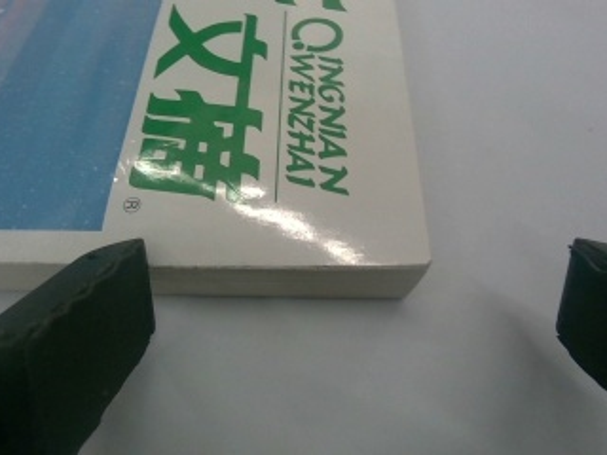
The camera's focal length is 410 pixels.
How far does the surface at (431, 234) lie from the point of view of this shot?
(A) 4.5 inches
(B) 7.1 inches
A
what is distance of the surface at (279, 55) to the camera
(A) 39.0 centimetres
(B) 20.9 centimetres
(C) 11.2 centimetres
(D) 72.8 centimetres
C
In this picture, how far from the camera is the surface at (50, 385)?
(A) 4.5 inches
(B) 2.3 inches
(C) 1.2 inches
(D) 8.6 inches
B
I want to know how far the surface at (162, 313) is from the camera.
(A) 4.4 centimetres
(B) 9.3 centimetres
B
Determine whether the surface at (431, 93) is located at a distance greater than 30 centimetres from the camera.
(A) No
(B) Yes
A
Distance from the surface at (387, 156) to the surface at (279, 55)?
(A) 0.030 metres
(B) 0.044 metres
B
